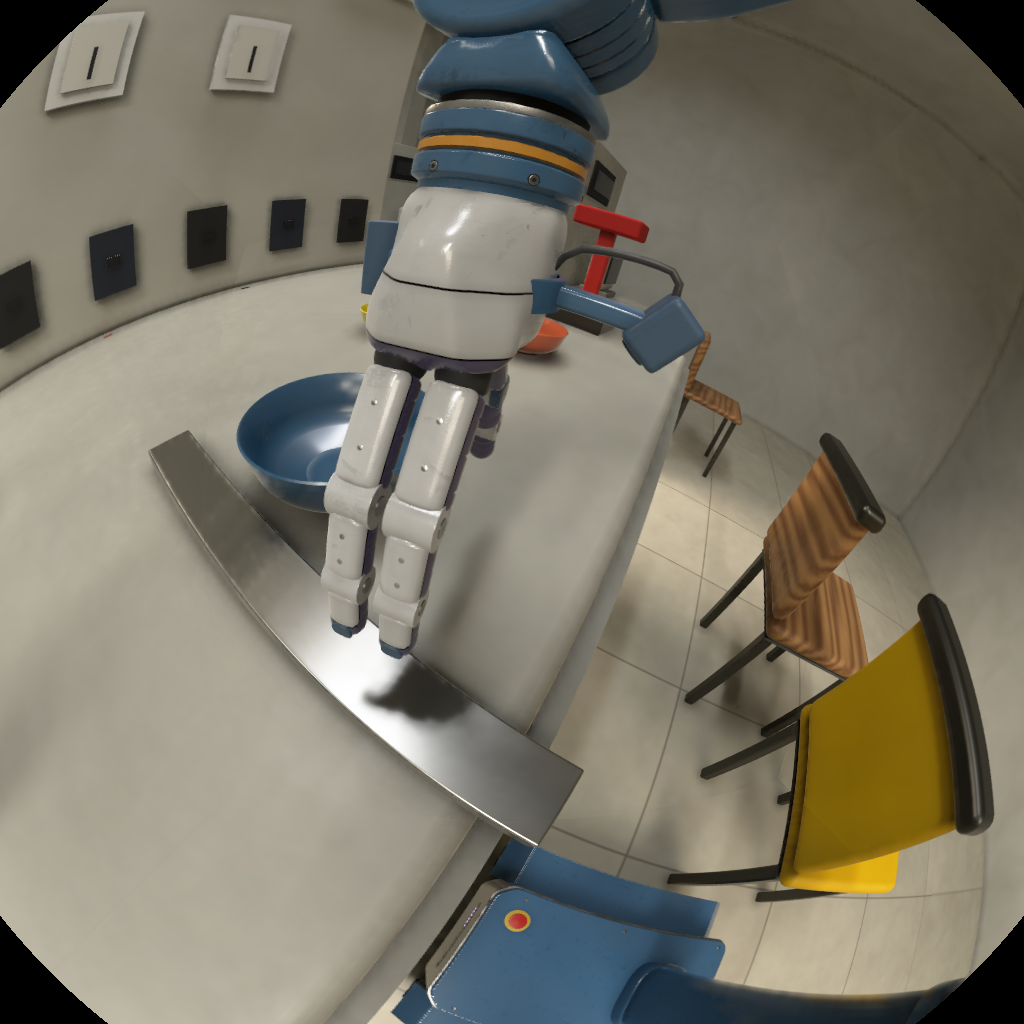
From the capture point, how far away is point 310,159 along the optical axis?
67.6 centimetres

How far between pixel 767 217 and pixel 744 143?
79.3 cm

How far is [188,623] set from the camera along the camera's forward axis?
0.187 m

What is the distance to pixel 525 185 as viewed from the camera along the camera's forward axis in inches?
3.33

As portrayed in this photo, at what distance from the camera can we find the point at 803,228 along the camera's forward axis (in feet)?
7.310

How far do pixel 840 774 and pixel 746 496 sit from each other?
84.80 inches

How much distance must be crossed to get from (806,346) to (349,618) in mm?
4313

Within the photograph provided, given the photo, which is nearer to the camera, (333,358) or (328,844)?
(328,844)

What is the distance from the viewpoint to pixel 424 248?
8.6cm

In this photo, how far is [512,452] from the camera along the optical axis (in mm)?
404

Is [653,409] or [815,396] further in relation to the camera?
[815,396]

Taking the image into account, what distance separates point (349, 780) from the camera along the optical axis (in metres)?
0.157

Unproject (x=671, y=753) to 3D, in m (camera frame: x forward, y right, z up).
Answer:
(0.986, 0.493, -0.746)

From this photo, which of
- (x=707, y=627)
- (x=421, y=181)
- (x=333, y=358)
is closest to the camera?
(x=421, y=181)

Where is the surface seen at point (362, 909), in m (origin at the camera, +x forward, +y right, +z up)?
(0.107, -0.070, -0.187)

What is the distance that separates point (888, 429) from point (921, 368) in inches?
30.94

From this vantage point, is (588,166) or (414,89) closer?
(588,166)

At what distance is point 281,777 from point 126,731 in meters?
0.108

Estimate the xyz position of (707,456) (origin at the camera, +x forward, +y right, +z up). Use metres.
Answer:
(2.507, 1.371, 0.389)

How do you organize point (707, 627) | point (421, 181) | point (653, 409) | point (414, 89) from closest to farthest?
point (421, 181) < point (653, 409) < point (707, 627) < point (414, 89)

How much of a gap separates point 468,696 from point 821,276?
431.9 cm

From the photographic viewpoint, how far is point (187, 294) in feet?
2.071

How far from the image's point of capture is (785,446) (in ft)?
10.787
